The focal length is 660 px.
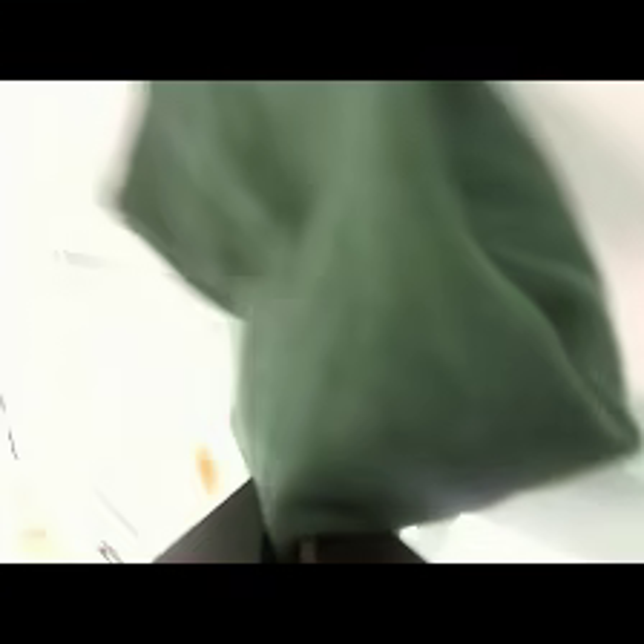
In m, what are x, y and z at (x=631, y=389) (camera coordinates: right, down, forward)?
(0.103, 0.009, 0.193)

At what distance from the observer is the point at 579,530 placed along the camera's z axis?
0.219 m

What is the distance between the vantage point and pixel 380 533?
0.475 ft

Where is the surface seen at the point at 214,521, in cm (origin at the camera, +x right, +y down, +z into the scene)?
(-1.5, 3.7, 15.0)

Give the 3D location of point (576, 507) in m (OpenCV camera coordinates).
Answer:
(0.098, 0.050, 0.219)

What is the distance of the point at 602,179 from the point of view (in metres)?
0.190

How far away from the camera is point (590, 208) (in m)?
0.194

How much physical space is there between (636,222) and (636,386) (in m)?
0.047

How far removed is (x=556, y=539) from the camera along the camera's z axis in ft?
0.747

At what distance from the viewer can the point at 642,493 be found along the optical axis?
0.655ft

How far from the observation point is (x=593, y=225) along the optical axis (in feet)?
0.638

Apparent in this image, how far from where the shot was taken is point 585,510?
216 mm

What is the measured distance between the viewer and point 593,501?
213mm
